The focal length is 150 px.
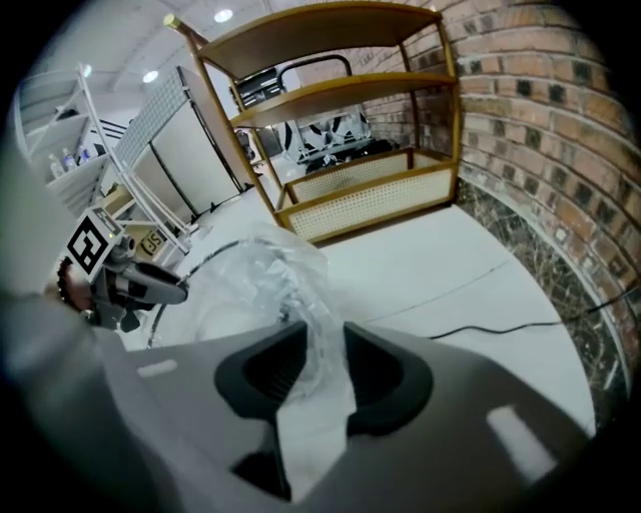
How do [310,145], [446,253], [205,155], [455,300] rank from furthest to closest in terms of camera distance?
[205,155] → [310,145] → [446,253] → [455,300]

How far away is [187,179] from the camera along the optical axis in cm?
148.0

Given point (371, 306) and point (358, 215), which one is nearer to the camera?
point (371, 306)

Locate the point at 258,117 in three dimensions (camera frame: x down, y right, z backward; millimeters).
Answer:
(-319, -151, -276)

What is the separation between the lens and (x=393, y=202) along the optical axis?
45.2 centimetres

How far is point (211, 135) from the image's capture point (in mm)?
1207

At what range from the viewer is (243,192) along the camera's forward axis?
5.685 ft

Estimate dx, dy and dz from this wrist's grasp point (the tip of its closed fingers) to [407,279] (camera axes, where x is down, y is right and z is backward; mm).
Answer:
(19, 230, -260)

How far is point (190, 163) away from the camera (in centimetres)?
134.7

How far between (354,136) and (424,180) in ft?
2.96

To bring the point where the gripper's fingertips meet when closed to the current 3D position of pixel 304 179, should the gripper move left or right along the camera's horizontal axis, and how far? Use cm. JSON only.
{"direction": "left", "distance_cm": 7.0}

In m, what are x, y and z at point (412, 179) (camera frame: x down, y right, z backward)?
(-0.222, 0.277, -0.403)

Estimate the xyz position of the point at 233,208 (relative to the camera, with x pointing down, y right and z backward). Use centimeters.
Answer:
(-43.0, -88.7, -136.9)

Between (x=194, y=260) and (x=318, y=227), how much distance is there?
0.95 meters

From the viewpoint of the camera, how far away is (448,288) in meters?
0.31

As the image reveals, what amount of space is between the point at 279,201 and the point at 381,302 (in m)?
0.44

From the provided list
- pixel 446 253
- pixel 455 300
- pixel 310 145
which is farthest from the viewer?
pixel 310 145

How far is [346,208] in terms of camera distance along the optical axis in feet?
1.48

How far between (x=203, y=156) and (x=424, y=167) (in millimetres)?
2114

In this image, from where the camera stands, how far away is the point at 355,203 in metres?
0.44

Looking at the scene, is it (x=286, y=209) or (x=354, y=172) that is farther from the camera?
(x=354, y=172)

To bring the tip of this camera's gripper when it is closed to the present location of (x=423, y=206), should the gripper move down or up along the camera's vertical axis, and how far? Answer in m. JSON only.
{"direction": "up", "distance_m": 0.212}

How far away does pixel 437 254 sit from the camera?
38.2 cm

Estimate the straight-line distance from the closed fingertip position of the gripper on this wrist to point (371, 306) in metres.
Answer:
0.29

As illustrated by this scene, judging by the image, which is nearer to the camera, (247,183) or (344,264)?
(344,264)

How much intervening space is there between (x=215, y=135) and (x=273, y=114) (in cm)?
175.7

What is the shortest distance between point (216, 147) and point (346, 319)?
6.741 feet
